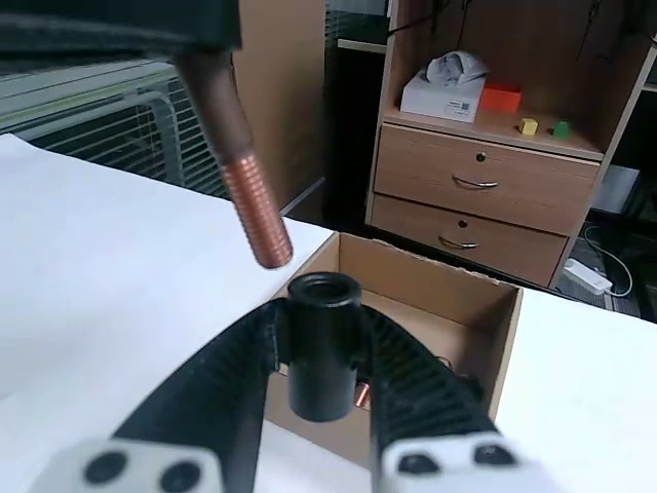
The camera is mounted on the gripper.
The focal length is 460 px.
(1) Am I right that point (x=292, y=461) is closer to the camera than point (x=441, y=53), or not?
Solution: Yes
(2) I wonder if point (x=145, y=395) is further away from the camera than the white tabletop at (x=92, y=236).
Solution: No
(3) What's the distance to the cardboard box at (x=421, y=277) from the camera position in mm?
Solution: I'd estimate 380 mm.
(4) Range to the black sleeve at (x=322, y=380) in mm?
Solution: 130 mm or so.
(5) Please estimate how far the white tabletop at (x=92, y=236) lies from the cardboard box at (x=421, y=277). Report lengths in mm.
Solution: Roughly 319 mm.
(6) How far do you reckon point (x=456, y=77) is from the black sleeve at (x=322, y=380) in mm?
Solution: It's about 1206 mm.
